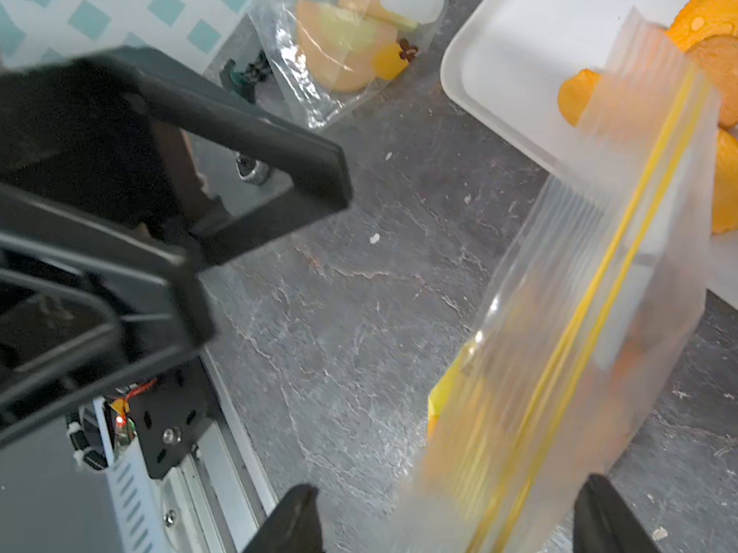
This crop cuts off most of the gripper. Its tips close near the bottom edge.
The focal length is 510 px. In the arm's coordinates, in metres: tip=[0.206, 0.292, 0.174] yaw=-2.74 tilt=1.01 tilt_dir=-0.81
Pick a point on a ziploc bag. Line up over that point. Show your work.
Ziploc bag: pixel (349, 11)
Where the gripper would land: (622, 513)
Offset right in the picture ≈ -0.123 m
Offset up in the picture ≈ 0.276 m
Picture right, in the arm's axes = (cos(yaw), sin(yaw)) = (cos(-2.74), sin(-2.74)) = (-0.920, -0.391)
Picture up, in the arm's axes = (-sin(yaw), cos(yaw)) = (0.391, -0.920)
Move = offset right · picture right + offset up · picture up = -0.123 · (-0.920, -0.391) + 0.276 · (0.391, -0.920) = (0.221, -0.206) m
Goal = tip + move = (0.206, 0.292) + (0.221, -0.206) = (0.427, 0.086) m
Length of the move = √(0.221² + (-0.206)²) = 0.302 m
Lined up before moving (within 0.02 m)? 0.302 ≥ 0.02, so no
